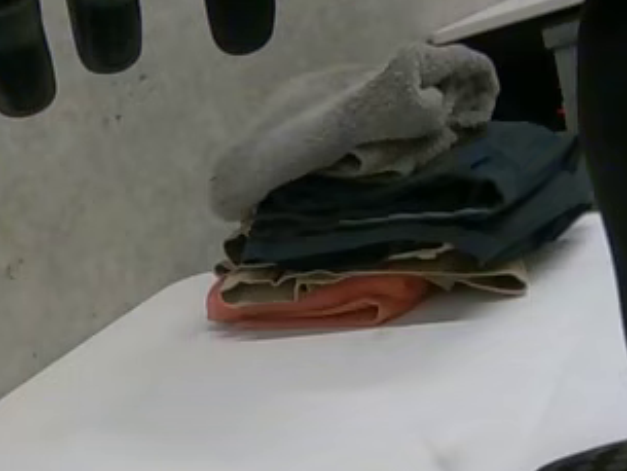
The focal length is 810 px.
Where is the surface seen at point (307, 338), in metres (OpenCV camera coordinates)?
(-0.006, 0.085, 0.661)

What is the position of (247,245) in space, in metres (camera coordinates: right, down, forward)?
(-0.054, 0.010, 0.660)

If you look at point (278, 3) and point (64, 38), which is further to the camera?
point (278, 3)

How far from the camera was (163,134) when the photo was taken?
103.6 cm

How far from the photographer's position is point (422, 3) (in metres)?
1.81

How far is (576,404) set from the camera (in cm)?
44.6

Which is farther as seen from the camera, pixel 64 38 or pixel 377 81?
pixel 64 38

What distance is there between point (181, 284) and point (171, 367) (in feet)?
0.96

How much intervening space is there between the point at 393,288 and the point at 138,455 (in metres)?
0.24

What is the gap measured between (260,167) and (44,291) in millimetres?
333

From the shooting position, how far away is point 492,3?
7.218ft

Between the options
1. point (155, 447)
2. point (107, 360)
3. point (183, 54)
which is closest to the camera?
point (155, 447)

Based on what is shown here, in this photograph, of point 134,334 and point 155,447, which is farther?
point 134,334

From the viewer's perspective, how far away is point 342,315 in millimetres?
667

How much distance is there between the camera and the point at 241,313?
721 mm

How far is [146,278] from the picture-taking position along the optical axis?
97.3cm

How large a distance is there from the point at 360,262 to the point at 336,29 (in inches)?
35.54

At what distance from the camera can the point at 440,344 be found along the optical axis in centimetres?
57.6

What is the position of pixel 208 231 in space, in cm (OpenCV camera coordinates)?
(-14.2, -0.4, 108.7)

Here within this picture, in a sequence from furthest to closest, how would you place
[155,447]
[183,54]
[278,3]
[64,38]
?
1. [278,3]
2. [183,54]
3. [64,38]
4. [155,447]

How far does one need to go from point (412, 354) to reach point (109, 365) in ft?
1.08

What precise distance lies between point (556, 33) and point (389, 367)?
4.232ft

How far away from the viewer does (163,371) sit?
693mm
